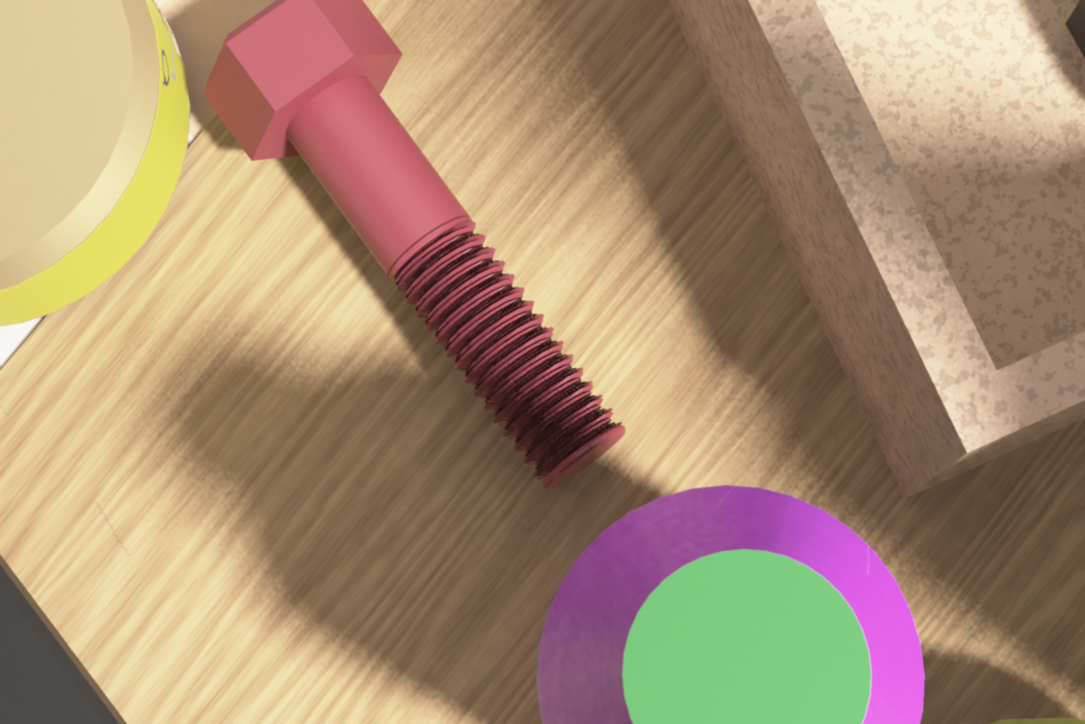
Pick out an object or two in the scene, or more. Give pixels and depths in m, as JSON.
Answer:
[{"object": "bolt", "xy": [405, 216], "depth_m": 0.382}]

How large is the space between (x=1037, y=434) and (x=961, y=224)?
5.0cm

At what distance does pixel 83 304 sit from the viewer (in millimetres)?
408

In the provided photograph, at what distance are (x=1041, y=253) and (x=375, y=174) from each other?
130 mm

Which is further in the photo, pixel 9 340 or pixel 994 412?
pixel 9 340

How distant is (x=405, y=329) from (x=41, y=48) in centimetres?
8.7

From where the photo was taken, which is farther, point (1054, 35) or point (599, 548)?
point (1054, 35)

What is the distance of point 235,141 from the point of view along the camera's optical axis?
0.412 m

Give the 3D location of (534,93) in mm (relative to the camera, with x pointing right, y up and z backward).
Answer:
(-2, 54, -411)

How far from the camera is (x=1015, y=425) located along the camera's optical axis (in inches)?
12.62

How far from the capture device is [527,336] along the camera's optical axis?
381 mm

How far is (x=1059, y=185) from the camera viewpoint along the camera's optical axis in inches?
15.74

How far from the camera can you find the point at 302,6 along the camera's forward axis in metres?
0.383

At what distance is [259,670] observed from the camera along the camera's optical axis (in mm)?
394

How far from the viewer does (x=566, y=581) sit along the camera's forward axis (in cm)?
29.2

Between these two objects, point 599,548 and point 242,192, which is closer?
point 599,548

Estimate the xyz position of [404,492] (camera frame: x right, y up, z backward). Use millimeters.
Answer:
(-27, -25, -399)
